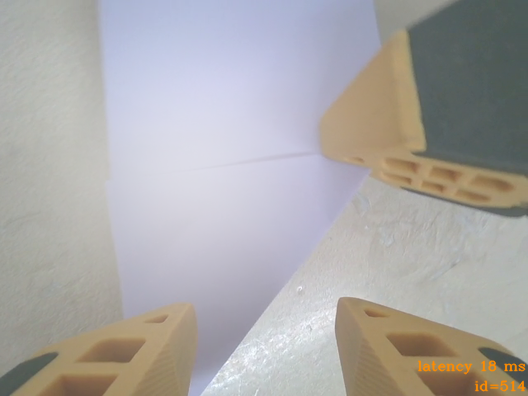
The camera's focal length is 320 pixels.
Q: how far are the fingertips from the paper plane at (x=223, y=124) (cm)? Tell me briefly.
approx 6.8 centimeters
